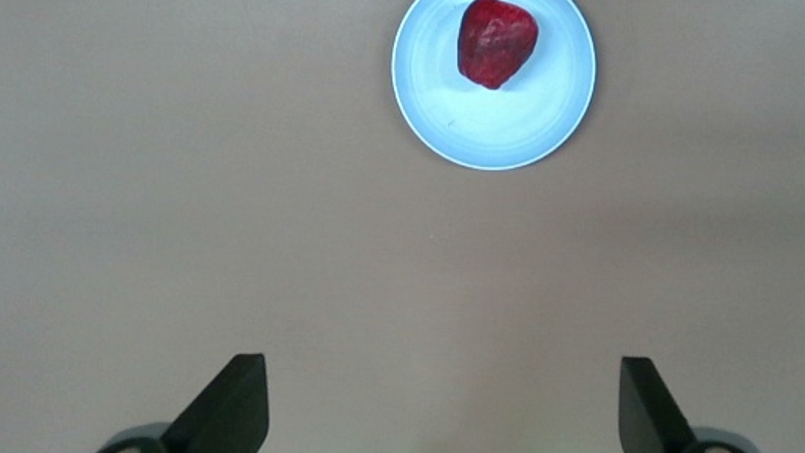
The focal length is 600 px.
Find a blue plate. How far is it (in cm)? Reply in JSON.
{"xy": [509, 127], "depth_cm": 61.3}
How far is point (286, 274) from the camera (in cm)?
67.1
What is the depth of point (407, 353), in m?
0.681
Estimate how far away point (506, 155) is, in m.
0.613
